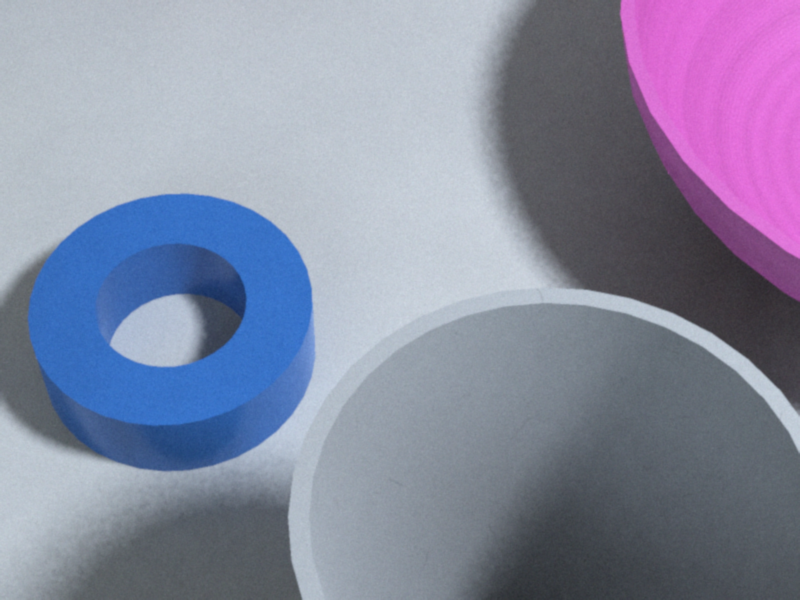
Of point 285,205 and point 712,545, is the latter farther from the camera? No.
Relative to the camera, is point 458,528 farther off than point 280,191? No.
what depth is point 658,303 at 0.360 m, roughly.
